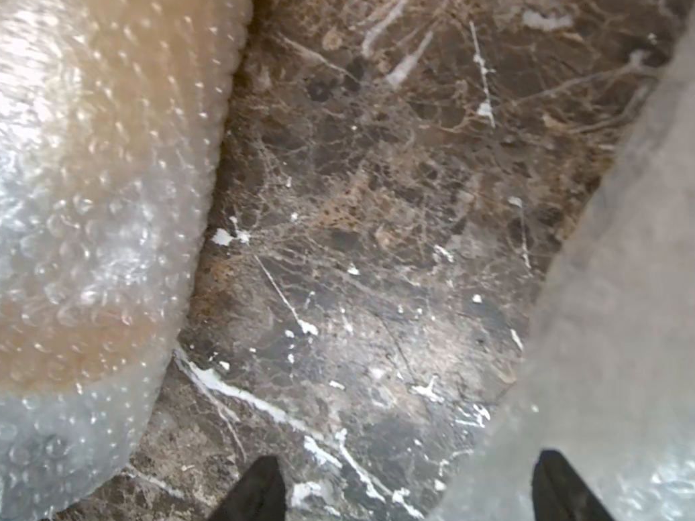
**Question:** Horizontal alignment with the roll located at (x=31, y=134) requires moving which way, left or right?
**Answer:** Left.

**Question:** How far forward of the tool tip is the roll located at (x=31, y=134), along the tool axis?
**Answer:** Roughly 0.069 metres.

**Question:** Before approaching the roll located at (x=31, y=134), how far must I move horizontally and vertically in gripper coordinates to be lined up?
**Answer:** Left 0.115 metres, up 0.049 metres.

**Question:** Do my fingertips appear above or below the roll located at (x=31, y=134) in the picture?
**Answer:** Below.

